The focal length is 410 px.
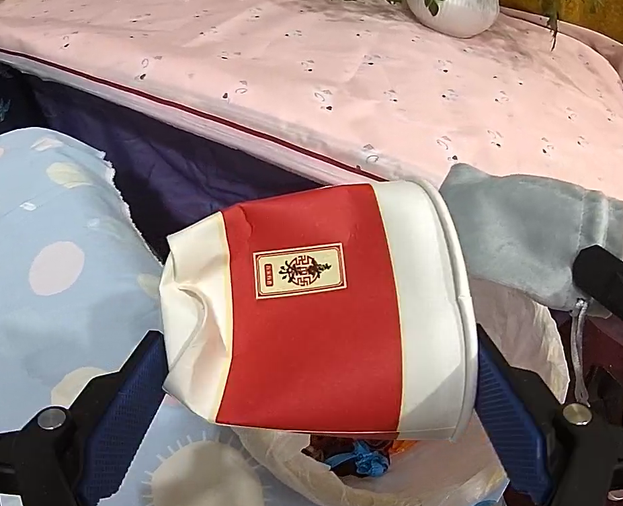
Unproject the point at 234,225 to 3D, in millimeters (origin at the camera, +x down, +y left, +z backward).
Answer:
(-8, 24, -125)

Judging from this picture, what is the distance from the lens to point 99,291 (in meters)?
0.261

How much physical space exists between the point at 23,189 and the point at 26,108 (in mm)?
475

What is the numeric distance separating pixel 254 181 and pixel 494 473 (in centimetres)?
52.2

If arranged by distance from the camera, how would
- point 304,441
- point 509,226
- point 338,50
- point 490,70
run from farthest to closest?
point 490,70 > point 338,50 > point 304,441 > point 509,226

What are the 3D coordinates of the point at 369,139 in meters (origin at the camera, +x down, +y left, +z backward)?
(-0.098, -0.051, -0.348)

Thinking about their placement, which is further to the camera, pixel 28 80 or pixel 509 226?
pixel 28 80

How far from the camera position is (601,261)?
5.31 inches

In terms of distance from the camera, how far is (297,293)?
120mm

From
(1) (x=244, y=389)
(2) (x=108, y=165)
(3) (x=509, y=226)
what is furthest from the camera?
(2) (x=108, y=165)

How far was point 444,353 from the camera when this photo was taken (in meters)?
0.105

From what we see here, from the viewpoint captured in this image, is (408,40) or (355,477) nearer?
(355,477)

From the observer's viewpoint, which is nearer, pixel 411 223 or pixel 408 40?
pixel 411 223

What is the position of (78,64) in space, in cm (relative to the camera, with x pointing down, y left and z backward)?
(-21.2, 27.2, -38.7)

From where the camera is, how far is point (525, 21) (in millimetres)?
703

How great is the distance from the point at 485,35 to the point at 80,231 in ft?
2.271

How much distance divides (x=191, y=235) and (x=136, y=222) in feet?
2.410

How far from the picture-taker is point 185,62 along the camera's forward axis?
382mm

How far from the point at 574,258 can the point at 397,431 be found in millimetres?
107

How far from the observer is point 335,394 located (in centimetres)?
10.6

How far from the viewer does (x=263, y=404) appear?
4.24 inches

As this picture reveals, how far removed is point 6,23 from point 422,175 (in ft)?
2.166

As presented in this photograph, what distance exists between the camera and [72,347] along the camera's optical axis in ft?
0.765
